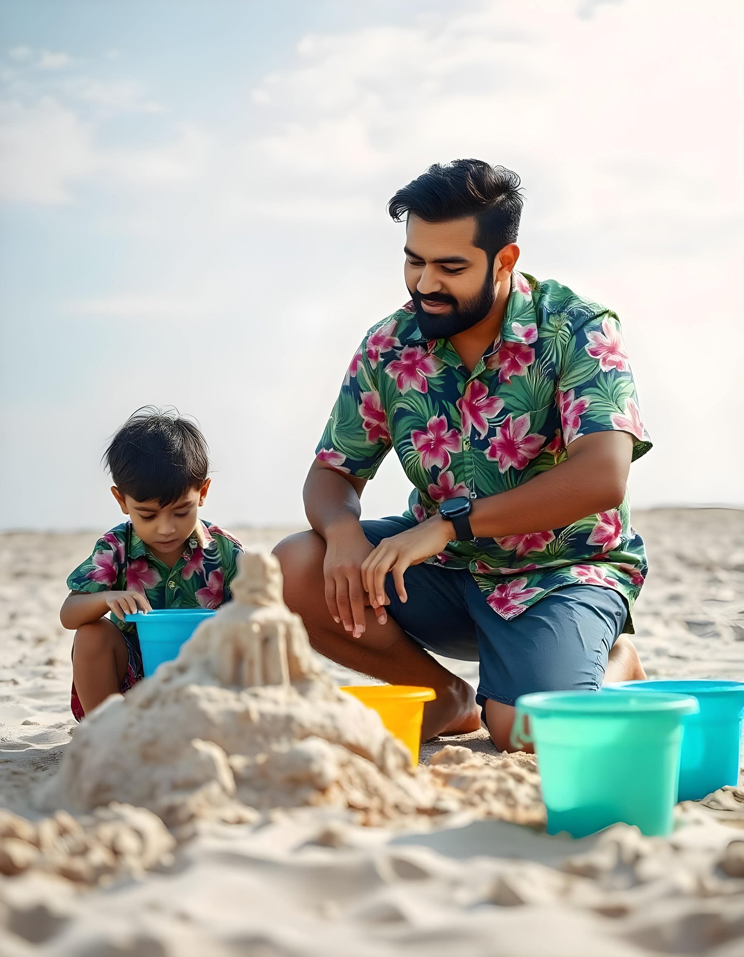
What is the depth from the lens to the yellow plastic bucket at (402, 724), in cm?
234.6
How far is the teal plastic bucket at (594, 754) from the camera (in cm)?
181.2
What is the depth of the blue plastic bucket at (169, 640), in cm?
266.0
